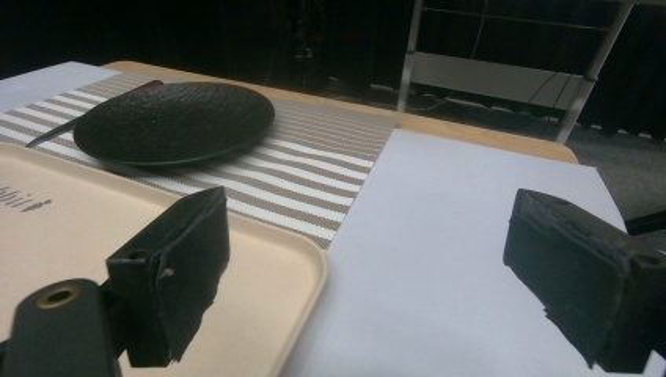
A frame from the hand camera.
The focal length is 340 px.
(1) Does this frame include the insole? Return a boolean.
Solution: false
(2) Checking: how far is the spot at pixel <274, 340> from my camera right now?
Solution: 0.7 feet
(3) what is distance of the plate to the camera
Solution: 1.3 feet
